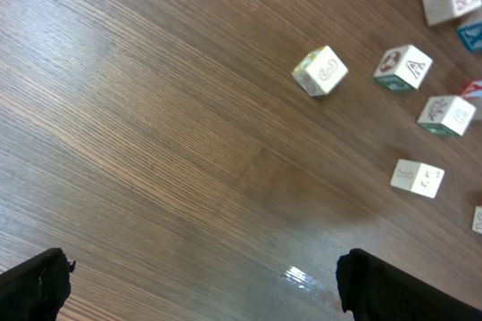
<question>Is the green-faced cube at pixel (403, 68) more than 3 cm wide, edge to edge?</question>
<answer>Yes</answer>
